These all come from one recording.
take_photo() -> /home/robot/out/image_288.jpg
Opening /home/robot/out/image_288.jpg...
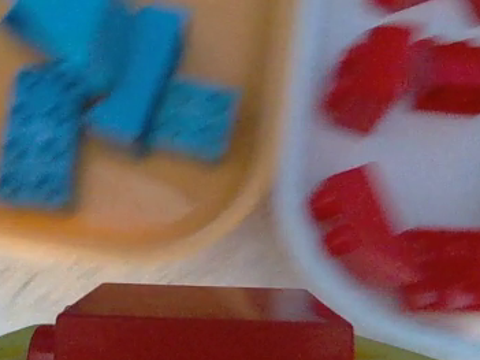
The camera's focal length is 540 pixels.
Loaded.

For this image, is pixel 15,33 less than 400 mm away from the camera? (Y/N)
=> Y
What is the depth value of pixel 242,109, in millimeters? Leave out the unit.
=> 244
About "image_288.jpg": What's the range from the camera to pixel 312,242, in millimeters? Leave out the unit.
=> 173
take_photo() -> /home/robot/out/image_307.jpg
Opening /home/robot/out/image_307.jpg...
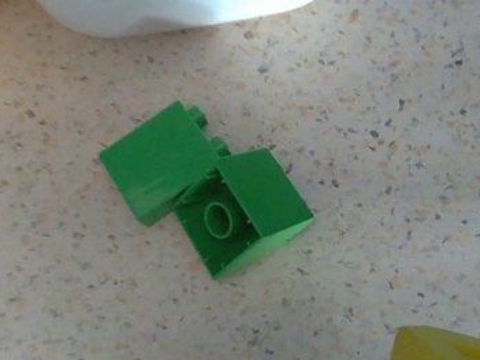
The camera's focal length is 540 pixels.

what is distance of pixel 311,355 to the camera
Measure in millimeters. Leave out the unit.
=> 192
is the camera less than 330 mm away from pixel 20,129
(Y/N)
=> Y
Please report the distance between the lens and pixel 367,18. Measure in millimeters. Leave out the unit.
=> 223
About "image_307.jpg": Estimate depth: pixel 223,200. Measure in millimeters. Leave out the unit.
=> 187
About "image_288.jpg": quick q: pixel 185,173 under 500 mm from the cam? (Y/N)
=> Y
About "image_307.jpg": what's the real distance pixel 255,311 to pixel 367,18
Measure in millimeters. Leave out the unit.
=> 125
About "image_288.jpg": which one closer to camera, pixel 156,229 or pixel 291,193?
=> pixel 291,193
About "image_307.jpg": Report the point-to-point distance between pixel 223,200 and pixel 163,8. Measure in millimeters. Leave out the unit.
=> 75
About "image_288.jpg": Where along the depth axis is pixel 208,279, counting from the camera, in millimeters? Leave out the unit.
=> 233
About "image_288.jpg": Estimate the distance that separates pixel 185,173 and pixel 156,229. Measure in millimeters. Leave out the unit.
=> 28
